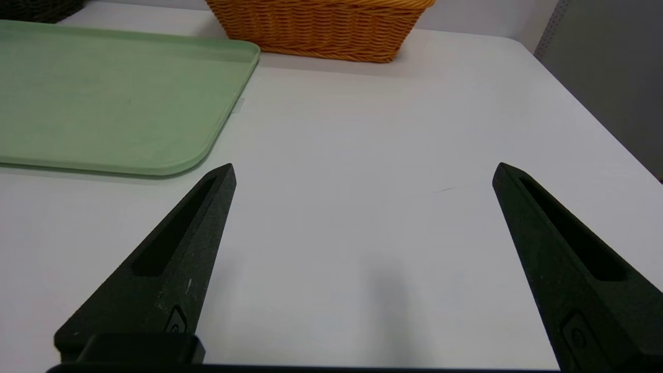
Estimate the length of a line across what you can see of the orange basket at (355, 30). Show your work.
True size ≈ 23.5 cm
Edges: (226, 31), (409, 31)
Size in the image = 409 − 226 = 183 px
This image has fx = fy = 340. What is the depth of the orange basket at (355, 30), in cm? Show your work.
Distance = focal length × true size ÷ size in the image = 340 × 23.5 ÷ 183 = 43.7 cm
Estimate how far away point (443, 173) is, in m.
0.289
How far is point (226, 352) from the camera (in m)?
0.170
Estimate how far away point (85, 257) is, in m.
0.204
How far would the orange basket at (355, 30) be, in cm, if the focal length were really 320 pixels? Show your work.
Distance = focal length × true size ÷ size in the image = 320 × 23.5 ÷ 183 = 41.1 cm
